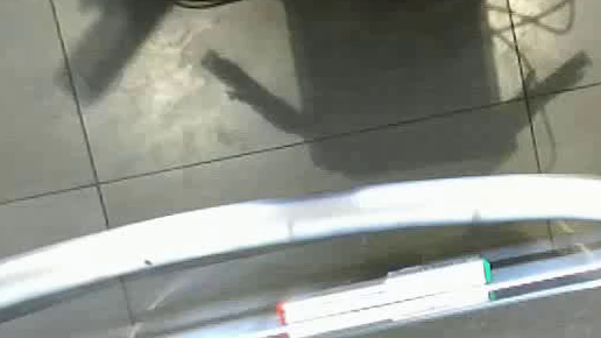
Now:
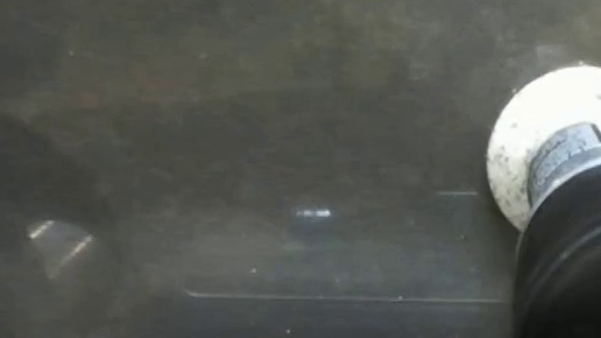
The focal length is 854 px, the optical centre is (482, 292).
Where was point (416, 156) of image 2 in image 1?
out of view
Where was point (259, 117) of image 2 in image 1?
out of view
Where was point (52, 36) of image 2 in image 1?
out of view
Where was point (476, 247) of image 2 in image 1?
out of view
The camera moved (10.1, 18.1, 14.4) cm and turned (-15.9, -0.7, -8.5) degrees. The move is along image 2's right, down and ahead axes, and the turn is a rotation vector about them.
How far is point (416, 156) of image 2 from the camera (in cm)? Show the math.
Match in image 1: out of view, so can't triangulate
Estimated depth ≈ 29.3 cm
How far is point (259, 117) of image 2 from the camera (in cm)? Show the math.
Match in image 1: out of view, so can't triangulate
Estimated depth ≈ 28.7 cm
